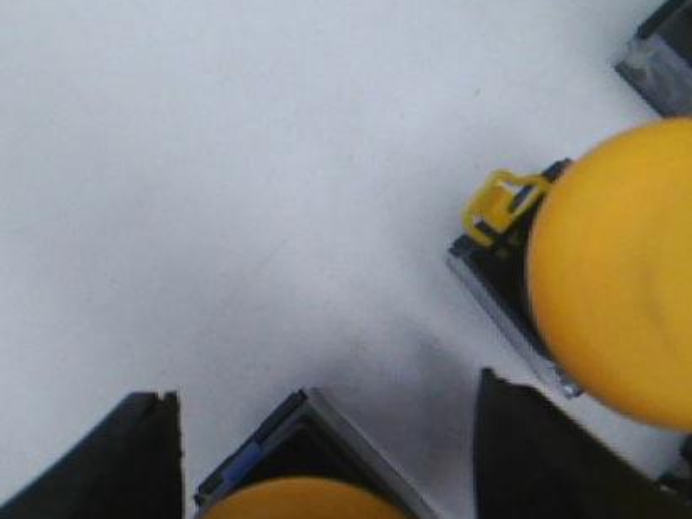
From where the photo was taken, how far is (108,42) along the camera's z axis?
0.177m

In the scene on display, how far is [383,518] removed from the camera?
100mm

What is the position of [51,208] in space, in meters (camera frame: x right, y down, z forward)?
(-0.063, -0.011, 0.176)

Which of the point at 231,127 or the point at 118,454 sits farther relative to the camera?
the point at 231,127

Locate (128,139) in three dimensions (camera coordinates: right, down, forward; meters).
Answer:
(-0.047, -0.026, 0.176)

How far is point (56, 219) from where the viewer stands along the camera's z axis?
0.576 feet

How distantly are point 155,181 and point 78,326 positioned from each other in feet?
0.115

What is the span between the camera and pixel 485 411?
123 millimetres

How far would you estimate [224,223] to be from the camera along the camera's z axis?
176mm

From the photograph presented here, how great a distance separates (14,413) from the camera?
0.570 ft

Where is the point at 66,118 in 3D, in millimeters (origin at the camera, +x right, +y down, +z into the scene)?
(-60, -30, 177)

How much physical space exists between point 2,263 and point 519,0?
0.124 metres

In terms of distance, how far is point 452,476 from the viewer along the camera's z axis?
173mm

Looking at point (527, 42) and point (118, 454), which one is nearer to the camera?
point (118, 454)

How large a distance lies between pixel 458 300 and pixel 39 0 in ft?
0.364

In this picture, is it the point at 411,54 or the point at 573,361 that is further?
the point at 411,54

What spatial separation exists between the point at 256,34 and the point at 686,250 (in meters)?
0.109

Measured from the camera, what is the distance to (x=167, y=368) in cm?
17.4

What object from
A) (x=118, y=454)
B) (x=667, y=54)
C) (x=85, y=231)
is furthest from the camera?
(x=85, y=231)

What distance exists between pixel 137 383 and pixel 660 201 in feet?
0.378

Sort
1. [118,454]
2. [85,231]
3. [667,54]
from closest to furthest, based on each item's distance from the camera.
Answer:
1. [118,454]
2. [667,54]
3. [85,231]

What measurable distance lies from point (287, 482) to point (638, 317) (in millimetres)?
47

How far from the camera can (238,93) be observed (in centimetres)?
17.7
